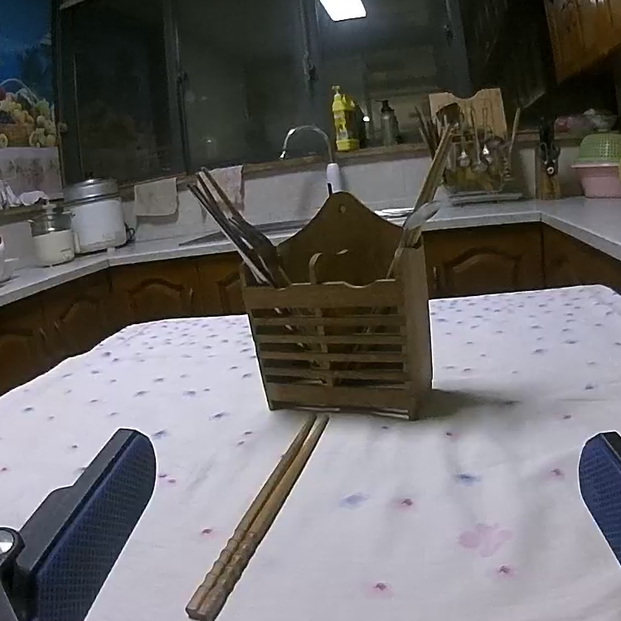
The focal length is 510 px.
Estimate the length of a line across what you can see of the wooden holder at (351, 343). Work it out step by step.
Real span ≈ 18.6 cm
Opposite edges: (330, 197), (340, 409)
Span in the image = √((340 − 330)² + (409 − 197)²) = 212 px
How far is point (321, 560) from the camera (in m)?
0.25
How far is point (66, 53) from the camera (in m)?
2.13
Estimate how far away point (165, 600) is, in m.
0.21
